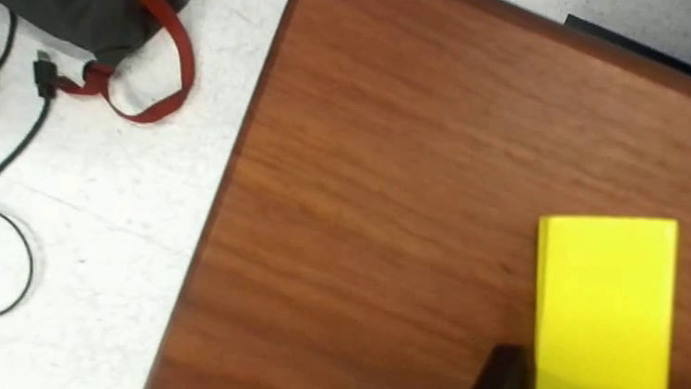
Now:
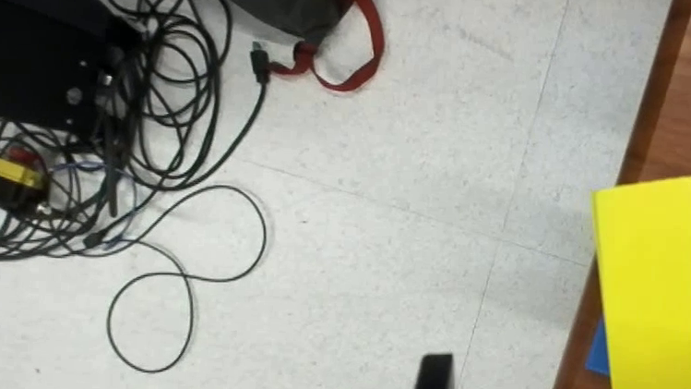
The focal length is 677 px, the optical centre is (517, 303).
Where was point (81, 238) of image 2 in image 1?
out of view
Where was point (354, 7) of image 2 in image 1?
[163, 32]
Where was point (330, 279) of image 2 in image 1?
[107, 329]
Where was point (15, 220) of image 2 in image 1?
out of view
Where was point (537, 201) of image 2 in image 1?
hidden
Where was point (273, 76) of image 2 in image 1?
[60, 92]
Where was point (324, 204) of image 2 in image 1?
[107, 244]
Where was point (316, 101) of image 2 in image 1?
[110, 127]
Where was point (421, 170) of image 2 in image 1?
hidden
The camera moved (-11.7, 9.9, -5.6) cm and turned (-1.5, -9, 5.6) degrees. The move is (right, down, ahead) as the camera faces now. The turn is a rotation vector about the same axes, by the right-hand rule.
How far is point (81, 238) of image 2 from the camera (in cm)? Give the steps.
Match in image 1: out of view, so can't triangulate
Estimated depth ≈ 117.8 cm
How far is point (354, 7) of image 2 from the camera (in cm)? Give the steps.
Match in image 1: (163, 32)
Lens distortion: small
Corrected for the turn = (163, 32) rotated by (1.5, 9, -5.6) degrees = (263, 59)
Parallax in x = 263 - 354 = -91 px
Pixels from centre = 263 - 517 = -254 px
Depth = (focal length · move right - pixels from centre · move ahead) / parallax = (677 · (-11.7) - (-254) · (-5.6)) / (-91) = (-7920.9 - 1422.4) / (-91) = -9343.3 / (-91) = 102.7 cm
